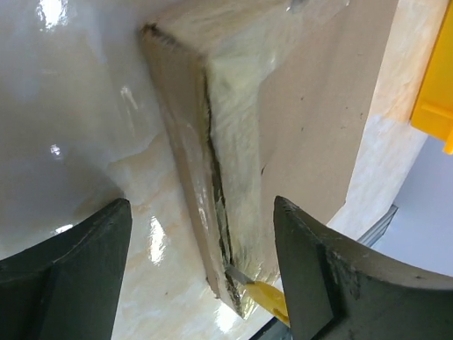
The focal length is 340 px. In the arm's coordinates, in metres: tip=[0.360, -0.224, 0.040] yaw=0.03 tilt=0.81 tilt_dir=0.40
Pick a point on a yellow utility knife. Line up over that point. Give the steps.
Yellow utility knife: at (270, 298)
Spot straight below the gripper: (200, 206)
Error right in the image ~ 0.016 m
Error up in the image ~ -0.051 m
Image right, in the arm's axes = (cos(yaw), sin(yaw)) = (cos(0.03), sin(0.03)) = (1.000, 0.030)
Image up, in the arm's axes = (-sin(yaw), cos(yaw)) = (-0.030, 1.000)
Move = error right * image right + error up * image up = 0.016 * (1.000, 0.030) + (-0.051) * (-0.030, 1.000) = (0.018, -0.051) m
Target = tip + move = (0.360, -0.224) + (0.018, -0.051) = (0.378, -0.275) m
Distance to move = sqrt(0.018**2 + (-0.051)**2) = 0.054 m
Lined up before moving (within 0.02 m)? 0.054 >= 0.02, so no
